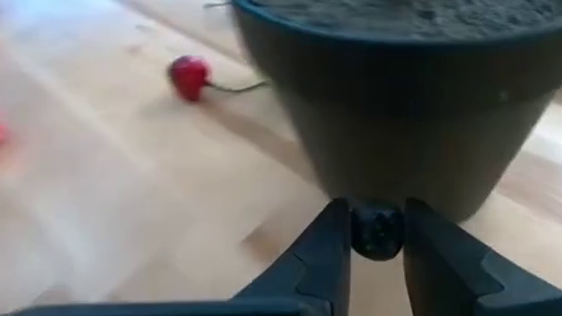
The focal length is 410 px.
the strawberry located at [187, 70] width (mm) ... 20
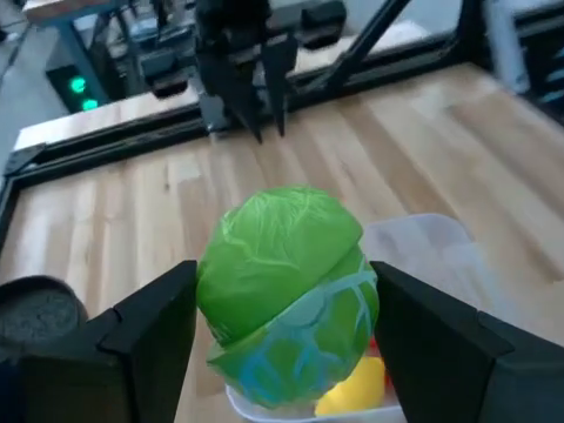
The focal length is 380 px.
the small round green toy cabbage width (mm) ... 43
